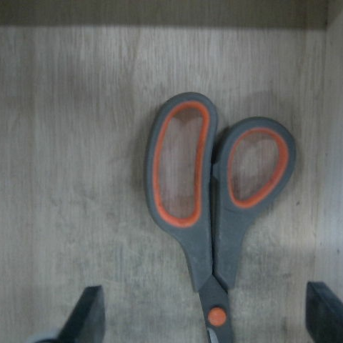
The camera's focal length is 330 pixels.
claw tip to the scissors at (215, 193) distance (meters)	0.050
